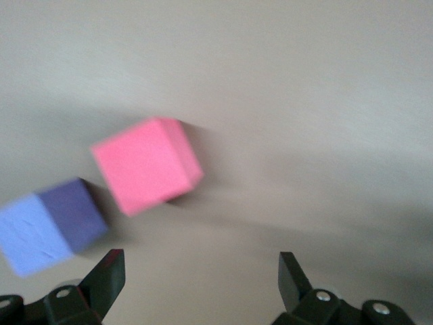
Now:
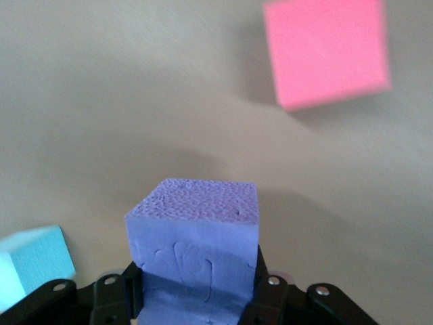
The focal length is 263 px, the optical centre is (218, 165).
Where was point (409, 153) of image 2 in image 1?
[256, 207]
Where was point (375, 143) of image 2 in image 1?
[230, 206]
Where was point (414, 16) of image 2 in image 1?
[223, 112]
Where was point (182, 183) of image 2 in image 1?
hidden
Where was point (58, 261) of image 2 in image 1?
out of view
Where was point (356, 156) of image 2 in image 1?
[220, 219]
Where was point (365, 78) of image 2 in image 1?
[174, 184]
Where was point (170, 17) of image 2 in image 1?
[49, 145]
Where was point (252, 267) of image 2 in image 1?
moved
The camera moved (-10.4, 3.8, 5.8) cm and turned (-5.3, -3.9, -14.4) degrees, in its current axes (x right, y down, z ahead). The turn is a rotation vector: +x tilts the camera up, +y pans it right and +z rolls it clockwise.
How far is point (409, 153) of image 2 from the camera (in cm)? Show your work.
In image 1: (256, 207)
Lens distortion: small
Without the rotation = (256, 207) rotated by (5.3, 3.9, 14.4) degrees = (265, 193)
Parallax in x = 265 - 409 = -144 px
Pixels from centre = 265 - 218 = 47 px
Depth = (focal length × move right - pixels from centre × move ahead) / parallax = (263 × (-10.4) - 47 × 5.8) / (-144) = (-2735.2 - 272.6) / (-144) = -3007.8 / (-144) = 20.9 cm
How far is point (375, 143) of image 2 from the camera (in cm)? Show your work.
In image 1: (230, 206)
Lens distortion: small
Without the rotation = (230, 206) rotated by (5.3, 3.9, 14.4) degrees = (240, 186)
Parallax in x = 240 - 375 = -135 px
Pixels from centre = 240 - 218 = 22 px
Depth = (focal length × move right - pixels from centre × move ahead) / parallax = (263 × (-10.4) - 22 × 5.8) / (-135) = (-2735.2 - 127.6) / (-135) = -2862.8 / (-135) = 21.2 cm
